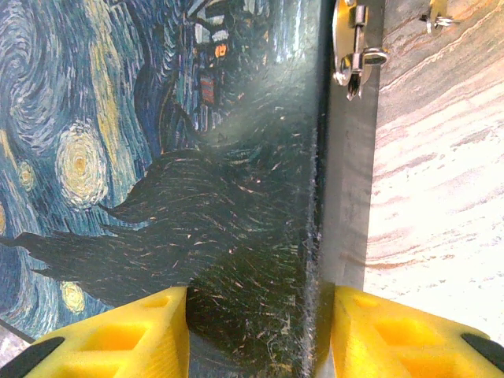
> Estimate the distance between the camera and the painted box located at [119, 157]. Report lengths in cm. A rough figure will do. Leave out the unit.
10
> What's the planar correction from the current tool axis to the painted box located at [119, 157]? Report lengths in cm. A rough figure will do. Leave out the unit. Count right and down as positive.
(-5, -4)
